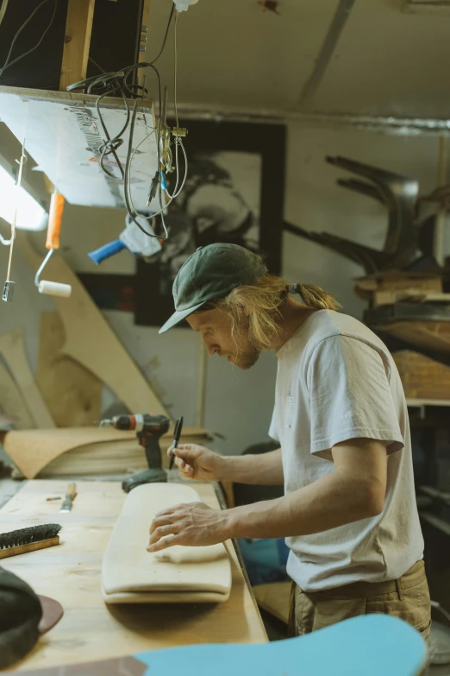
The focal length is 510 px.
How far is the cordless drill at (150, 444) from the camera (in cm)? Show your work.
Edges: (128, 414), (128, 492)
True size ≈ 32.6 cm
Size in pixels = 492 − 414 = 78 px
Distance = focal length × true size / size in pixels = 510 × 32.6 / 78 = 213.2 cm
